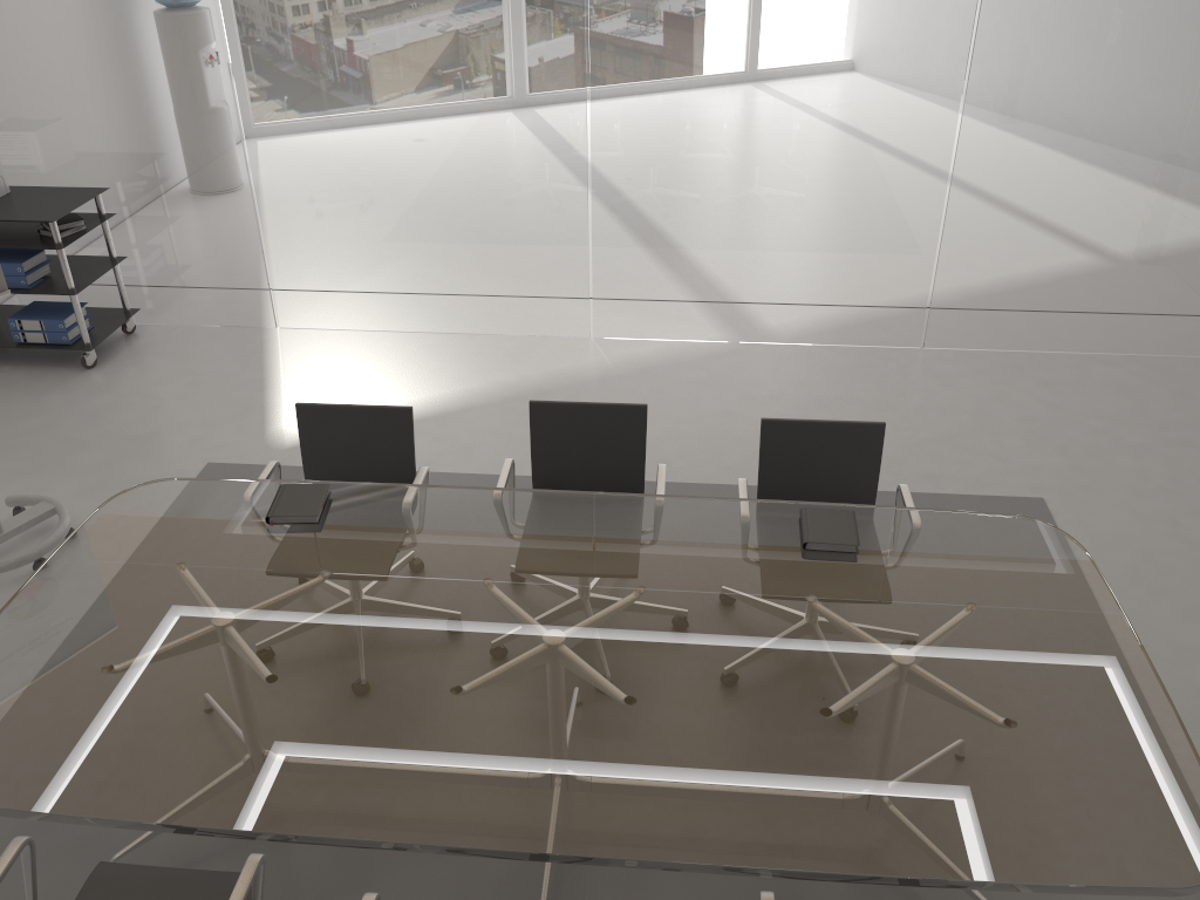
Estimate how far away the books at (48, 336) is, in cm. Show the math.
Edges: (14, 341), (80, 333)
Physical span ≈ 37.0 cm
Span in the image = √((80 - 14)² + (341 - 333)²) = 66 px
Focal length ≈ 1040 px
Depth = focal length × physical span / span in the image = 1040 × 37.0 / 66 = 583.0 cm
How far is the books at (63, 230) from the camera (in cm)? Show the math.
Edges: (39, 234), (86, 228)
Physical span ≈ 25.1 cm
Span in the image = √((86 - 39)² + (234 - 228)²) = 47 px
Depth = focal length × physical span / span in the image = 1040 × 25.1 / 47 = 555.4 cm
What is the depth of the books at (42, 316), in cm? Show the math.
Edges: (7, 317), (76, 321)
Physical span ≈ 38.3 cm
Span in the image = √((76 - 7)² + (321 - 317)²) = 69 px
Depth = focal length × physical span / span in the image = 1040 × 38.3 / 69 = 577.3 cm
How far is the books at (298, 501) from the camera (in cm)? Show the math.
Edges: (271, 504), (327, 503)
Physical span ≈ 17.7 cm
Span in the image = √((327 - 271)² + (504 - 503)²) = 56 px
Depth = focal length × physical span / span in the image = 1040 × 17.7 / 56 = 328.7 cm
